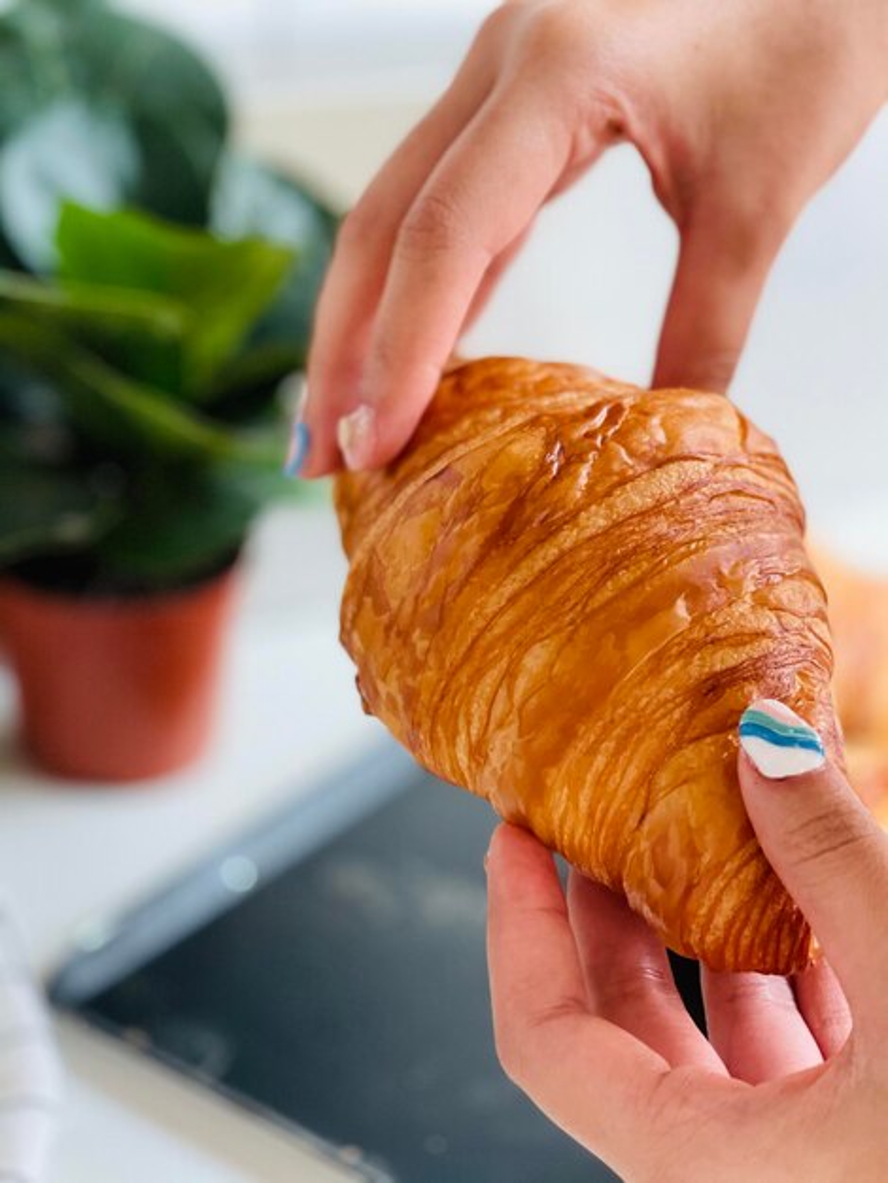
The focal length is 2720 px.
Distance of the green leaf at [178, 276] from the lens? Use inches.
About 29.3 in
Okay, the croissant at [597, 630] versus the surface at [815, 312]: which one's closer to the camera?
The croissant at [597, 630]
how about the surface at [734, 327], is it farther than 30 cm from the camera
Yes
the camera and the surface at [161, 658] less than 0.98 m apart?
Yes
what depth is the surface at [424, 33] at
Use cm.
About 99.5 cm
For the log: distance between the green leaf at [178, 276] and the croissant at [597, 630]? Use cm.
About 31.0 cm
